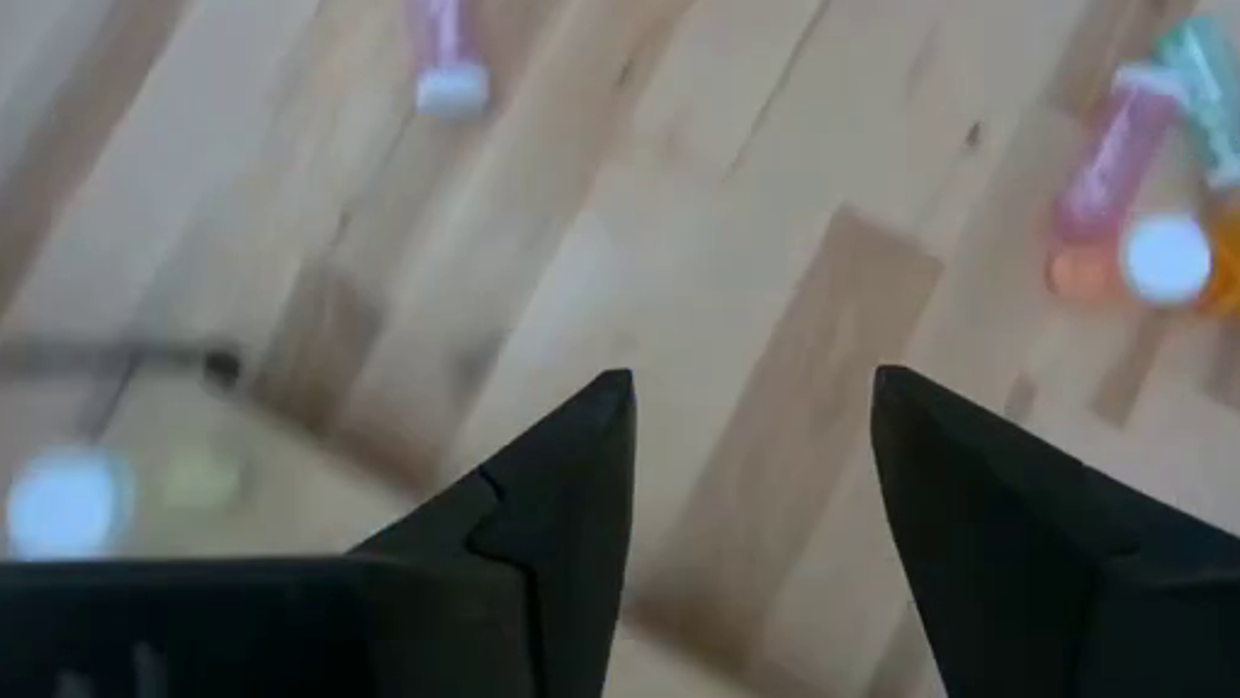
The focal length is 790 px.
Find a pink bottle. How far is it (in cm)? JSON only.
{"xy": [1141, 115], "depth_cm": 28.8}
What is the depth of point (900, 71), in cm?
30.7
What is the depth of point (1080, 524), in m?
0.063
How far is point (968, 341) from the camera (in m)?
0.298
